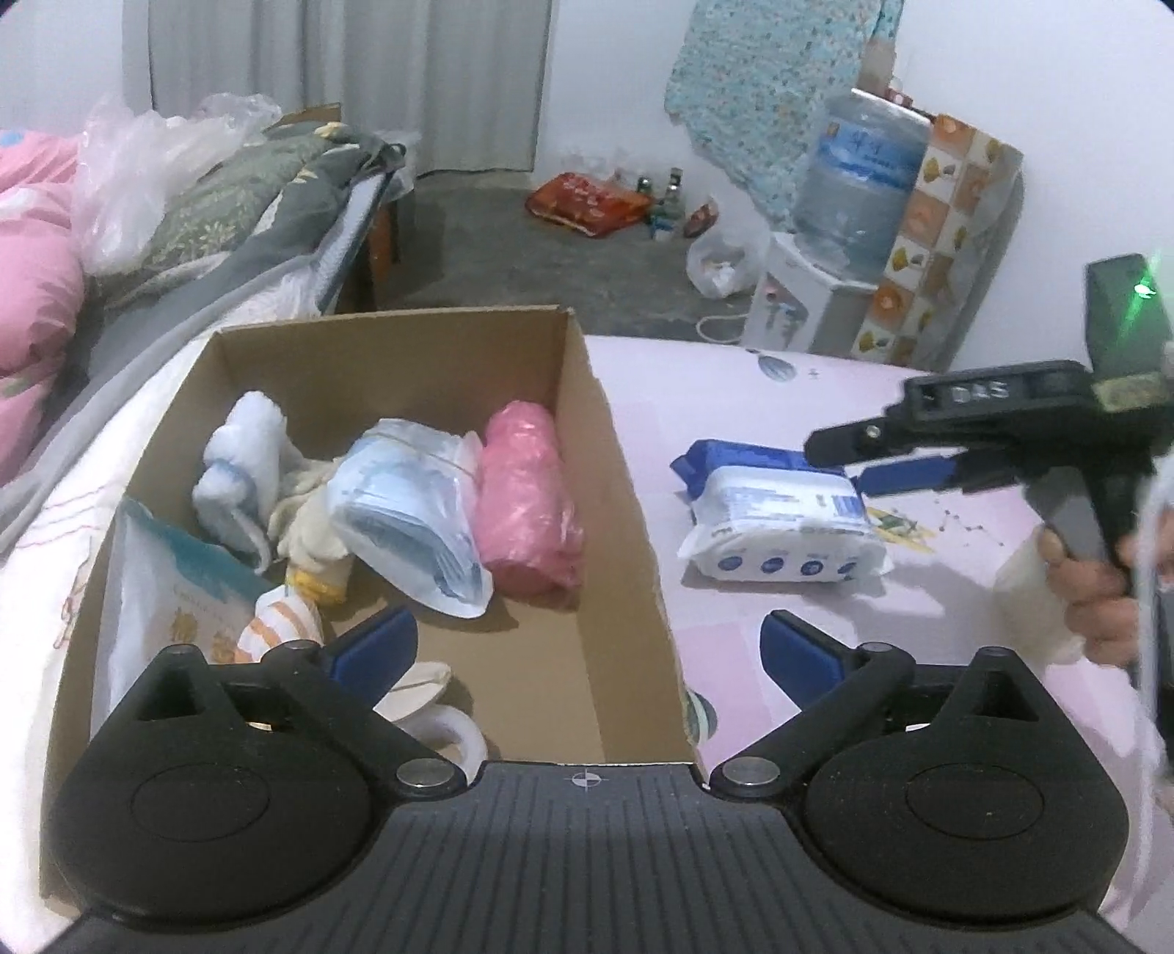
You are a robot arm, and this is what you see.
(1) Pulling the blue-and-white tissue pack to centre it in the picture: is the leading edge its right or left side?
Solution: left
(2) Which side of the frame, right or left, is free of the blue-and-white tissue pack?
Solution: left
